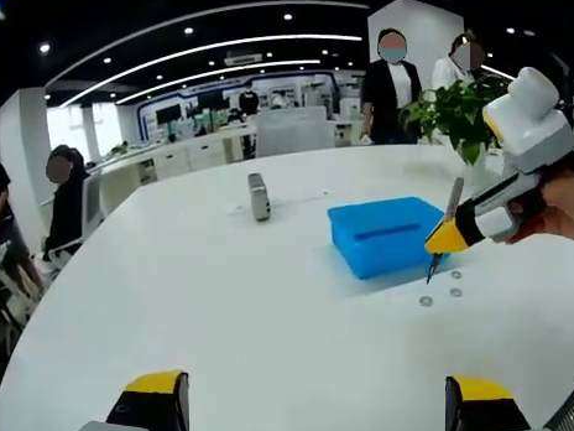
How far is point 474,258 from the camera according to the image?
0.315 meters

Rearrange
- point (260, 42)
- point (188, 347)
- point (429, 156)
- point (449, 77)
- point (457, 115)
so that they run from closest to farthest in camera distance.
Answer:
point (188, 347) < point (457, 115) < point (429, 156) < point (449, 77) < point (260, 42)

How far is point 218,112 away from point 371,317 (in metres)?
5.014

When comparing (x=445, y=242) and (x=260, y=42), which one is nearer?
(x=445, y=242)

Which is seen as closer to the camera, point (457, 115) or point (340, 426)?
point (340, 426)

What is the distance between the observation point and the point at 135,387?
0.074m

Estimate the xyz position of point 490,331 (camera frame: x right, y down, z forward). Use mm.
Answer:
(216, 119, 196)

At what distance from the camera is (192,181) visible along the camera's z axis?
35.76 inches

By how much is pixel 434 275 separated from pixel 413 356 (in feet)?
0.451

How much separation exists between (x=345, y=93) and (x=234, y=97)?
7.306ft

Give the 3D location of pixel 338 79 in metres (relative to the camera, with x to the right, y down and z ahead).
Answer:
(0.958, -2.817, 4.792)

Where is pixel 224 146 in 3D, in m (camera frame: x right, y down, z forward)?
(-0.617, -0.677, 2.453)

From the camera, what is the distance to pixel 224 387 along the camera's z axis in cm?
19.8

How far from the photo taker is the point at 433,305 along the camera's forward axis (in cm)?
25.1

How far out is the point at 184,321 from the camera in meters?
0.285

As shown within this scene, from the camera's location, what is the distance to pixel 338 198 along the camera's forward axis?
57.3 centimetres

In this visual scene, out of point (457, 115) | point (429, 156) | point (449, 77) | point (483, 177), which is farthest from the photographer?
point (449, 77)

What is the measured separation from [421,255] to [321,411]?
241 millimetres

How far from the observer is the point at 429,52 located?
2126mm

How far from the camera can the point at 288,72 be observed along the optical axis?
4.797 m

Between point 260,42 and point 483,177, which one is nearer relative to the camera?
point 483,177

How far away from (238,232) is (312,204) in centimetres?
17.1

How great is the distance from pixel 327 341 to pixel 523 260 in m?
0.346
